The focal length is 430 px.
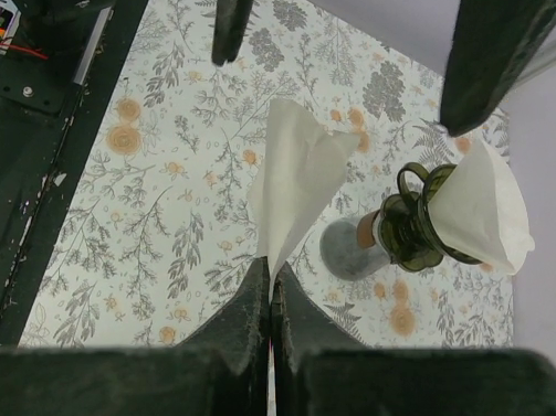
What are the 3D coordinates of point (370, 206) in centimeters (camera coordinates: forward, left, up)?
(65.7, -14.1, 0.1)

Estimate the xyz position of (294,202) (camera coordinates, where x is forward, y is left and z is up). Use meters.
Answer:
(0.142, -0.005, 0.002)

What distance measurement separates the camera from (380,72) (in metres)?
0.75

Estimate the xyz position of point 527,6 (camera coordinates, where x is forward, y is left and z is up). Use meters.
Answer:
(0.082, -0.047, 0.038)

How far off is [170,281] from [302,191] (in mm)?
386

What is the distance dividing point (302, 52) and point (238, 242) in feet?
1.08

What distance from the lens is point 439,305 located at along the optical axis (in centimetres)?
66.3

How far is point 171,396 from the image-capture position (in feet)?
0.10

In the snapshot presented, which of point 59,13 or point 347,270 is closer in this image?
point 59,13

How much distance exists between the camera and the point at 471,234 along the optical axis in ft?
1.35

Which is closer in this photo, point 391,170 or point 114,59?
point 114,59

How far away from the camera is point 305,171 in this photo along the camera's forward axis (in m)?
0.14

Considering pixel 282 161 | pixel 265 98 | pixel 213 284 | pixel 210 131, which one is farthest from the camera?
pixel 265 98

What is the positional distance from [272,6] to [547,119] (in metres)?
0.54

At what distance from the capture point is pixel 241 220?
0.56 m

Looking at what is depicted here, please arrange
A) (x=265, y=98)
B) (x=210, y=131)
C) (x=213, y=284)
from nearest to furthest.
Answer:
(x=213, y=284), (x=210, y=131), (x=265, y=98)

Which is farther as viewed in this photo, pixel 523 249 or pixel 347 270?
pixel 347 270

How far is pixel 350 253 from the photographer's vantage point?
1.855 ft

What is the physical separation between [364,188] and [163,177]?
30.3 centimetres

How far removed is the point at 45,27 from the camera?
0.46 metres

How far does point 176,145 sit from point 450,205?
0.33 meters

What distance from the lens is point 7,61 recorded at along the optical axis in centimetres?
47.2

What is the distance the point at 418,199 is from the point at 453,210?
0.04 metres
